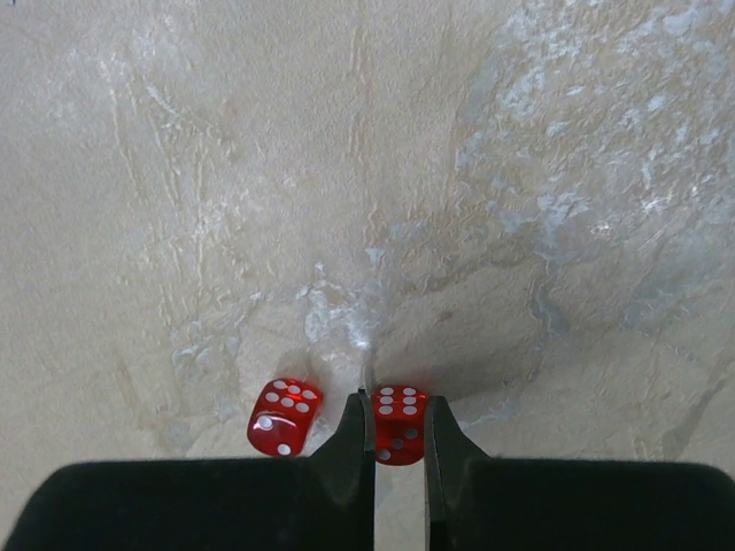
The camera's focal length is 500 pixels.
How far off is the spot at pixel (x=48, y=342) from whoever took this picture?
17.3 centimeters
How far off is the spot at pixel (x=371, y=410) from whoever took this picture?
13.2 centimeters
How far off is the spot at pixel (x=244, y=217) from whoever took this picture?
14.6 centimeters
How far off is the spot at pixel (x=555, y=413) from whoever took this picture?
15.1 centimeters
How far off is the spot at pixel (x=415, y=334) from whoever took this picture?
15.0 centimeters
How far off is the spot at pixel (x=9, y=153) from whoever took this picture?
15.2 centimeters
